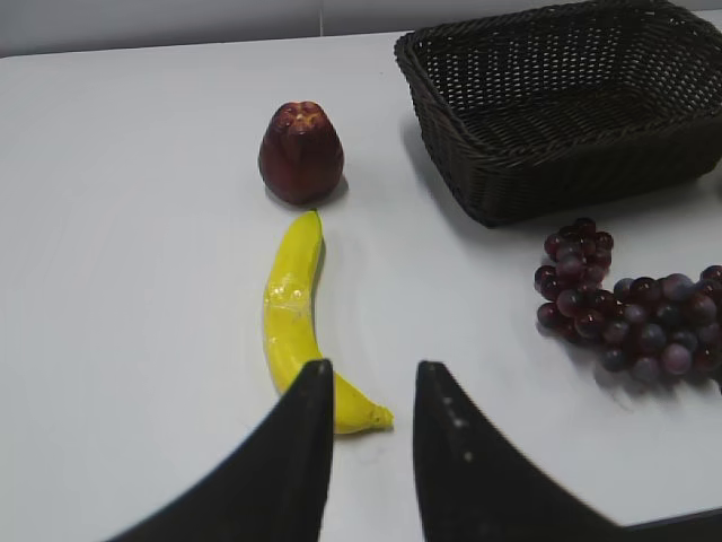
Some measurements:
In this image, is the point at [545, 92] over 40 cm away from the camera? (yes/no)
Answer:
Yes
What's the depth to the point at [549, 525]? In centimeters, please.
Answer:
6.4
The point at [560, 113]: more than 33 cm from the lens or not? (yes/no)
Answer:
Yes
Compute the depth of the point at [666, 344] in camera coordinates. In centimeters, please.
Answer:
36.4
